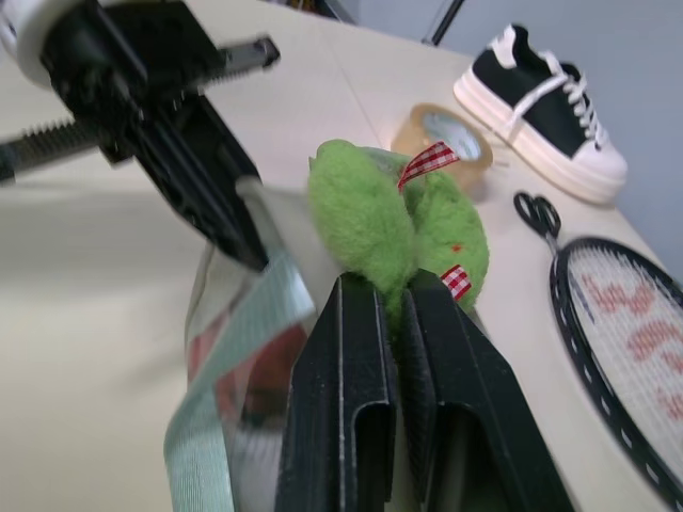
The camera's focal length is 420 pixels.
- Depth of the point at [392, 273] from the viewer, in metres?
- The point at [392, 273] sits about 0.087m away.
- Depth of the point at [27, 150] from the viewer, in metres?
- The point at [27, 150] sits about 0.143m away.
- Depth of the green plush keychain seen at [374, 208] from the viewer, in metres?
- The green plush keychain seen at [374, 208] sits about 0.089m away.
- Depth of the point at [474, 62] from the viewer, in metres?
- The point at [474, 62] sits about 0.563m away.
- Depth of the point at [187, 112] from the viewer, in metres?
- The point at [187, 112] sits about 0.150m away.
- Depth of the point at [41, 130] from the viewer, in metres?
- The point at [41, 130] sits about 0.147m away.
